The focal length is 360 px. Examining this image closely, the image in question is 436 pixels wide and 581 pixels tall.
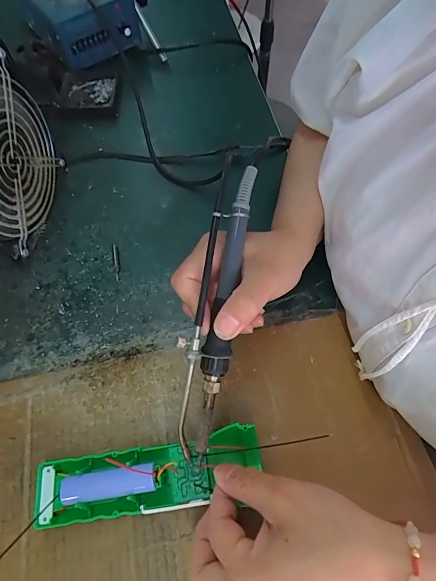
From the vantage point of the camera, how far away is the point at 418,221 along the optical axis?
0.691 feet

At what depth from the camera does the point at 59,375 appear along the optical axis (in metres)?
0.308

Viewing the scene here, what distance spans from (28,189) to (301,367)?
0.297 metres

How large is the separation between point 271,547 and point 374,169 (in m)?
0.229

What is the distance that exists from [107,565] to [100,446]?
77 mm

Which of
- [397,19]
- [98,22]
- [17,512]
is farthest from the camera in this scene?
[98,22]

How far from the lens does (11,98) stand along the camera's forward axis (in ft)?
0.948

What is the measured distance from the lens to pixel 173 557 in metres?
0.250

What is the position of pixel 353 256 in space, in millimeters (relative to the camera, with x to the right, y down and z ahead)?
(97, -24, 260)

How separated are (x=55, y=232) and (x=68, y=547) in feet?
0.900

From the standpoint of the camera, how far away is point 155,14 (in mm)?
465

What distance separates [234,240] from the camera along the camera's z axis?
0.819 ft

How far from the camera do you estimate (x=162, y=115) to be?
17.38 inches

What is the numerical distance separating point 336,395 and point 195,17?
0.617 metres

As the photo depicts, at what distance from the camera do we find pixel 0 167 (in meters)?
0.298

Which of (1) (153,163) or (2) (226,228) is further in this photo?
(1) (153,163)

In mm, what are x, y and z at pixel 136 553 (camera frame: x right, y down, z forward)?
(-56, 182, 251)

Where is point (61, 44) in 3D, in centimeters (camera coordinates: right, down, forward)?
(-16.3, -25.7, 37.8)

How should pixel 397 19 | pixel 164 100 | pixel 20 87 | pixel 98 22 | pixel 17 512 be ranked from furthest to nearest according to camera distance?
pixel 164 100 > pixel 98 22 > pixel 20 87 > pixel 17 512 > pixel 397 19

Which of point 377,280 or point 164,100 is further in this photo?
point 164,100

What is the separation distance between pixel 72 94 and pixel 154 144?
0.386 ft

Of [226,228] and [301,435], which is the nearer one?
[226,228]

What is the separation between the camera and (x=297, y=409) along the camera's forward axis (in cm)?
29.6
